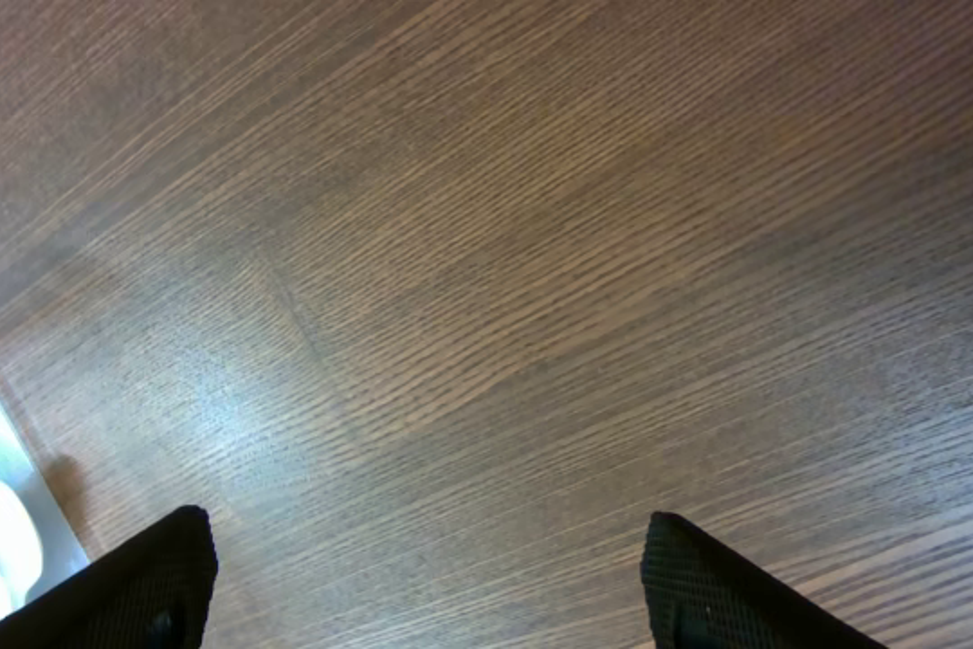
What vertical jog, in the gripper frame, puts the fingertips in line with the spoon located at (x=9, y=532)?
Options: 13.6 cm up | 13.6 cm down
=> 13.6 cm down
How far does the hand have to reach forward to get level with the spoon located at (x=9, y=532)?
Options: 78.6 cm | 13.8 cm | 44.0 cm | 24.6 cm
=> 13.8 cm
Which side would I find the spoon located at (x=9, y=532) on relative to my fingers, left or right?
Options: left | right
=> left
